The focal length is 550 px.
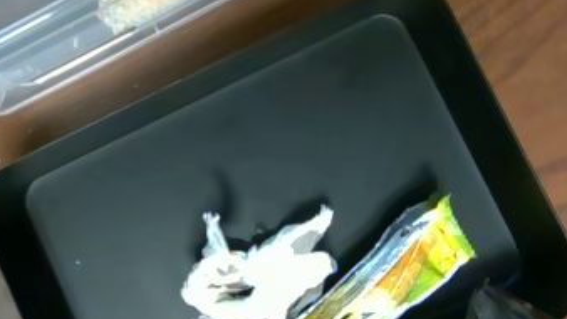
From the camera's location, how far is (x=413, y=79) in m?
0.321

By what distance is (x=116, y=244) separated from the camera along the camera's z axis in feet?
1.033

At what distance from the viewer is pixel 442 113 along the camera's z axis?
0.321 m

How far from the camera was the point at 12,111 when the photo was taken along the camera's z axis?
31.2 centimetres

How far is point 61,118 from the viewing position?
31.4cm

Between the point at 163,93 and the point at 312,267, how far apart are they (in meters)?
0.127

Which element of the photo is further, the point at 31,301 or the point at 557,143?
the point at 557,143

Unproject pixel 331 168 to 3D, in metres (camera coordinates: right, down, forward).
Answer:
(0.026, 0.005, 0.319)

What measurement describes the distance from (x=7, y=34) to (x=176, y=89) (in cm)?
10.4

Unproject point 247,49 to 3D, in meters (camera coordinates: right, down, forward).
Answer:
(-0.021, -0.061, 0.302)

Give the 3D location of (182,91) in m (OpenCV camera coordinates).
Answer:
(-0.059, -0.039, 0.307)

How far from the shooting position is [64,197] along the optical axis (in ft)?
1.027

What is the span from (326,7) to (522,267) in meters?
0.179

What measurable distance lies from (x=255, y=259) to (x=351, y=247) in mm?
55

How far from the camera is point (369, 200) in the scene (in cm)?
32.0

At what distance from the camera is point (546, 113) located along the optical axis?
1.068 feet

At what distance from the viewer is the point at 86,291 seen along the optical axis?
0.315 meters

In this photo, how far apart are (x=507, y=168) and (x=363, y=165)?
0.072 metres

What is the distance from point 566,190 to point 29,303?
0.998 ft
